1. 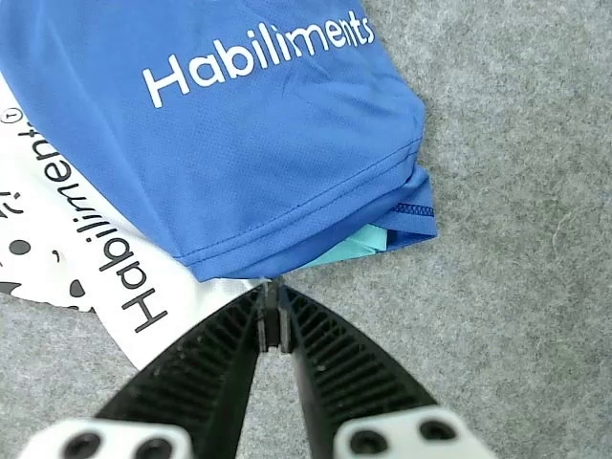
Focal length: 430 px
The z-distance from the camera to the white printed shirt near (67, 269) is 24.2 cm.
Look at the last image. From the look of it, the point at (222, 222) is 20.6 cm from the camera.
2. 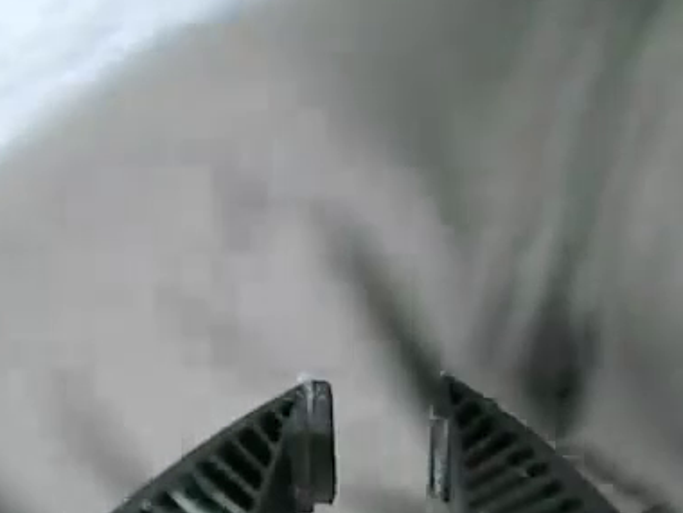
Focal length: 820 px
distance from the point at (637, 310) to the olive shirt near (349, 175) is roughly 7.2 cm
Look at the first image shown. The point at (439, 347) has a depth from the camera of 28.3 cm.
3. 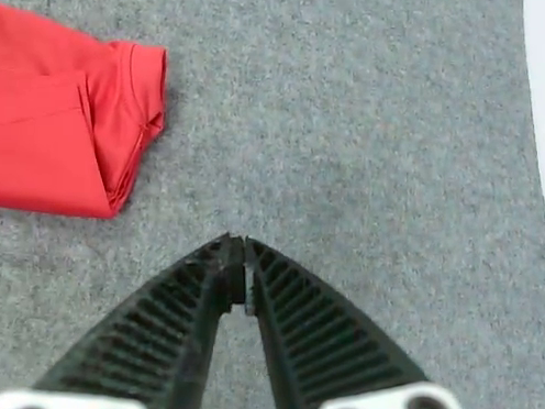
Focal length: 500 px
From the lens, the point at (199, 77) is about 37.9 cm away.
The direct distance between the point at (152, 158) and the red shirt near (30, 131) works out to 7.9 cm.
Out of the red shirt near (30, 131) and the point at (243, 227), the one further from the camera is the point at (243, 227).
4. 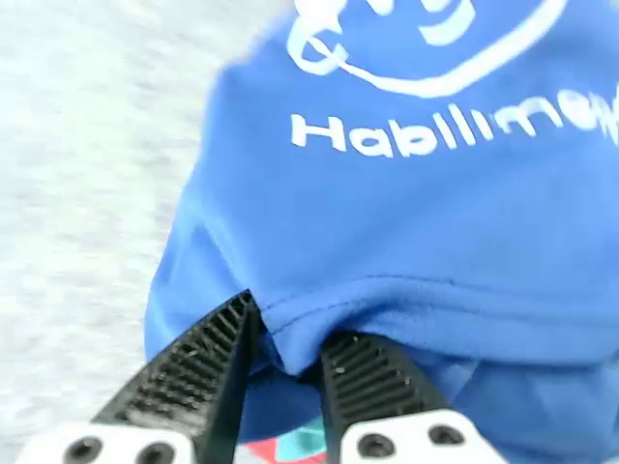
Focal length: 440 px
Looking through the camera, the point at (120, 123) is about 32.0 cm away.
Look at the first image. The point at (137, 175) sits 20.9 cm from the camera.
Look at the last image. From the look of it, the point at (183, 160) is 30.7 cm from the camera.
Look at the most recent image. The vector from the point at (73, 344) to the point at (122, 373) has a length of 4.0 cm.
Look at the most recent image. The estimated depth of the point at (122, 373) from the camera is 29.0 cm.
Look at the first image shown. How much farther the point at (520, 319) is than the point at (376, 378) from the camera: 19.0 cm.
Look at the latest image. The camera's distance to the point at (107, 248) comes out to 30.5 cm.
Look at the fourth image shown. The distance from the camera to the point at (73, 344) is 29.8 cm.
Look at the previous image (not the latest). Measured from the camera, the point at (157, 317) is 10.1 cm away.
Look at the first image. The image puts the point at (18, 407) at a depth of 29.7 cm.
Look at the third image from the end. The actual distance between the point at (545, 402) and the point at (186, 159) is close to 10.0 cm.
